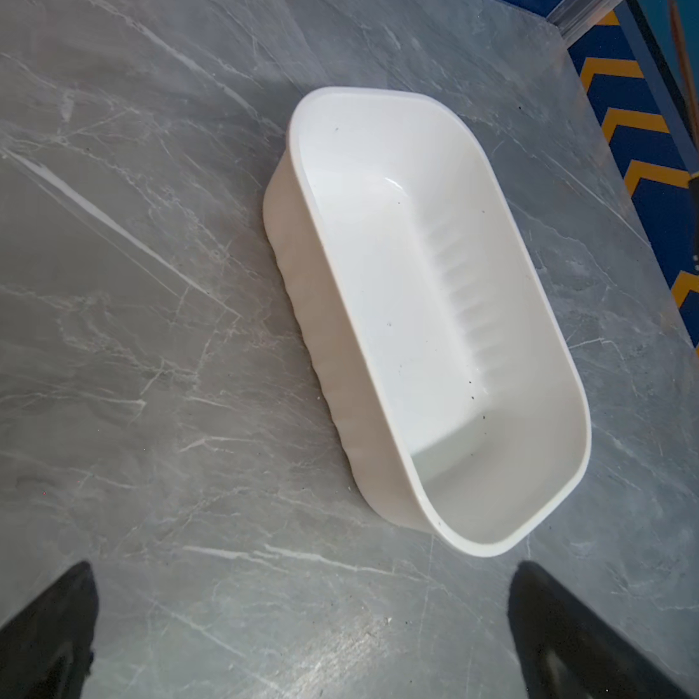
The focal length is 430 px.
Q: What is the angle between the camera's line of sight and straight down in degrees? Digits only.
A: 39
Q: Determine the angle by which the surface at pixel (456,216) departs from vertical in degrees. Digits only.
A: 14
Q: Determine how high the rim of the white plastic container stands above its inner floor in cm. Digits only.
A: 6
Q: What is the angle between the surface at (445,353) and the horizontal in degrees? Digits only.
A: 1
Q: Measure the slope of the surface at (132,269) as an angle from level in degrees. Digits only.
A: 0
